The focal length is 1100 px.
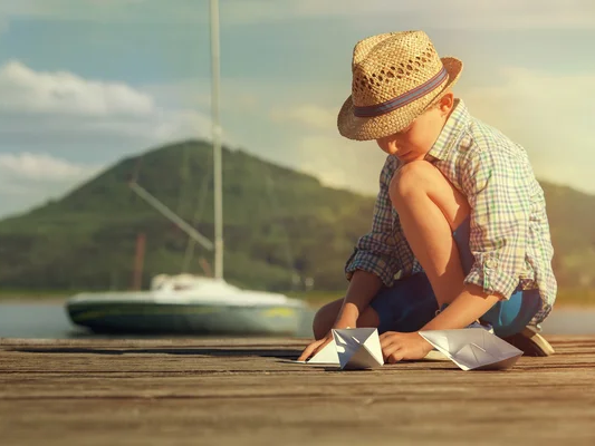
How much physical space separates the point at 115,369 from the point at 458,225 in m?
1.00

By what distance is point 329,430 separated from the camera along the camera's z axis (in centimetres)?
171

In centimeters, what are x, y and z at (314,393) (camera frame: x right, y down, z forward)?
(3, 34, 218)

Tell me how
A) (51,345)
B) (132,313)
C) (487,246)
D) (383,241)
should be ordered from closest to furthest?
(487,246)
(383,241)
(51,345)
(132,313)

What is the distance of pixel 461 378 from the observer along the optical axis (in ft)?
8.19

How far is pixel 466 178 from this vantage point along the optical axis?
2.96m

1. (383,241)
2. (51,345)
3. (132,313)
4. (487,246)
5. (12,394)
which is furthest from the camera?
(132,313)

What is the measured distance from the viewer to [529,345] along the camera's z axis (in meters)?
3.32

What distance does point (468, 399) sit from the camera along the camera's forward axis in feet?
6.85

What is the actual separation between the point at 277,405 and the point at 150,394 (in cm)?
29

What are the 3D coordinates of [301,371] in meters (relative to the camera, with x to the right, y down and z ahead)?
(0.01, 0.37, 2.71)

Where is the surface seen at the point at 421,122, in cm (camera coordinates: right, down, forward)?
(34, -27, 299)

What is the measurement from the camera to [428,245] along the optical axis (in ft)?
9.66

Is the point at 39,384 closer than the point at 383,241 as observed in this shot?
Yes

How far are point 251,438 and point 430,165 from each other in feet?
4.77

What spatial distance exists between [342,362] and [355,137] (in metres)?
0.66

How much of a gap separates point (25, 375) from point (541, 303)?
145 cm

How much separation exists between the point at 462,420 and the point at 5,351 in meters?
2.20

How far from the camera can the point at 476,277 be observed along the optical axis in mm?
2840

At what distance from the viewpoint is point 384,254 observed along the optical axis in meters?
3.42

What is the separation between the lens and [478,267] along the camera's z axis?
285 centimetres

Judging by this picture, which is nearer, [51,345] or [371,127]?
[371,127]

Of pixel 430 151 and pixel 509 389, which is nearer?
pixel 509 389
